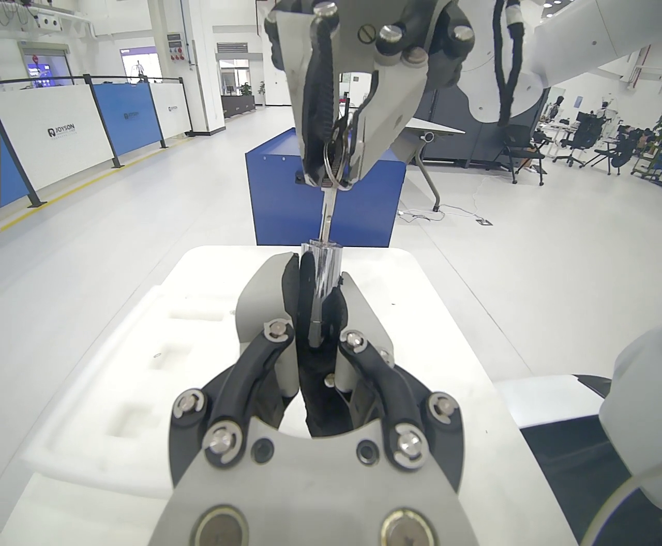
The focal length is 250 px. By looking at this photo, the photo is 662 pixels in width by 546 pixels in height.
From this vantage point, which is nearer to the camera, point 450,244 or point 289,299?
point 289,299

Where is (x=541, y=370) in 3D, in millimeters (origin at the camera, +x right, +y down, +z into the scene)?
(1032, 426, 1071)

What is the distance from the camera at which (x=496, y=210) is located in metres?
2.585

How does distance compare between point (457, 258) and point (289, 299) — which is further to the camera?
point (457, 258)

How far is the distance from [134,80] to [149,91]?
105.8cm

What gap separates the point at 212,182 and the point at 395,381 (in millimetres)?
3422

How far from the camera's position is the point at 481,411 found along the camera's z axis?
0.327 meters

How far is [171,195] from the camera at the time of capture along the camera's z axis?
8.593 feet

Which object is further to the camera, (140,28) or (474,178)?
(140,28)

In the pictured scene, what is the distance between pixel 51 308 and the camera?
1.270 metres

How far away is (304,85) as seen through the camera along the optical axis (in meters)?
0.080

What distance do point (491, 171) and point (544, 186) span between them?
80.2 centimetres

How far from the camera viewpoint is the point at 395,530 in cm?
4.4

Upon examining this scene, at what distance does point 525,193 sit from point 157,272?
4.183 meters

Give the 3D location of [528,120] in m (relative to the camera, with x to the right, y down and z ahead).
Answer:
(3.156, -2.340, 3.422)

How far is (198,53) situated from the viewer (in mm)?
4319

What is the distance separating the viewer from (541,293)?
1.512m
